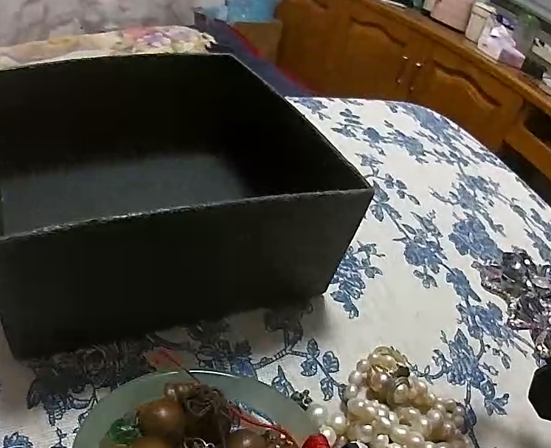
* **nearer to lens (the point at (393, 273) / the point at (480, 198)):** The point at (393, 273)
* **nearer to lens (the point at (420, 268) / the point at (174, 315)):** The point at (174, 315)
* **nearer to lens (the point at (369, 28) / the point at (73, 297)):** The point at (73, 297)
